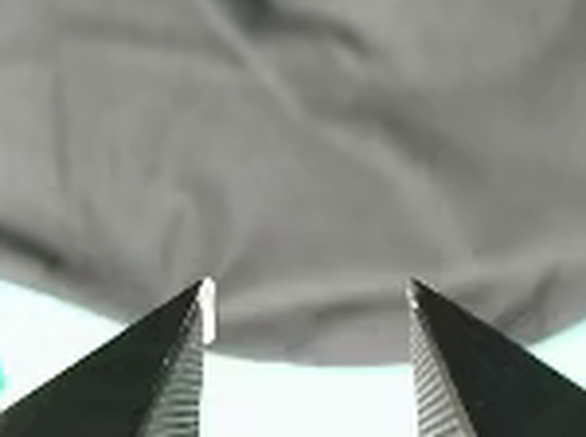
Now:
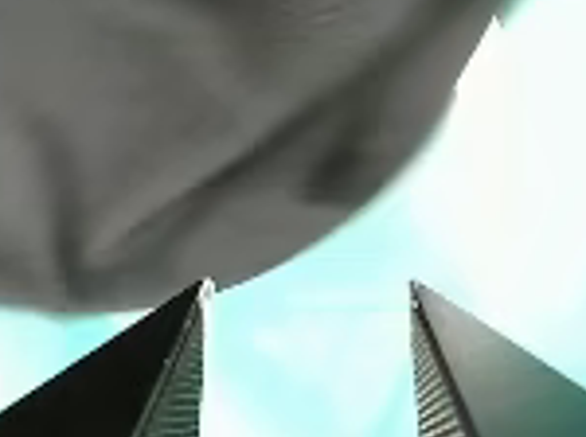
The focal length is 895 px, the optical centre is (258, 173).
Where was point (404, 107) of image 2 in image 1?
[571, 287]
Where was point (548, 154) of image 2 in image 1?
out of view
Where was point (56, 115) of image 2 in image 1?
[233, 187]
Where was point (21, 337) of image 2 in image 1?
hidden
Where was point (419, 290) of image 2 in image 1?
on the gripper
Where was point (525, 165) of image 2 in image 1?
out of view
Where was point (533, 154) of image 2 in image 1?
out of view
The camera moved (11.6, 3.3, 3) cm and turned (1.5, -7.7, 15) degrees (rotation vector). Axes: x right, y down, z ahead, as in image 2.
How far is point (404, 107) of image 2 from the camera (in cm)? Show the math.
In image 1: (571, 287)
Lens distortion: small
Without the rotation = (571, 287) rotated by (-1.5, 7.7, -15) degrees = (737, 212)
Disparity in x = 737 - 404 = 333 px
Pixels from centre = 737 - 258 = 479 px
Depth = (focal length × move right - pixels from centre × move ahead) / disparity = (895 × 11.6 - 479 × 3) / 333 = (10382 - 1437) / 333 = 8945 / 333 = 26.9 cm
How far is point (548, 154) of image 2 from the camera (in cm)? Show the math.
In image 1: out of view, so can't triangulate
Depth ≈ 25.8 cm
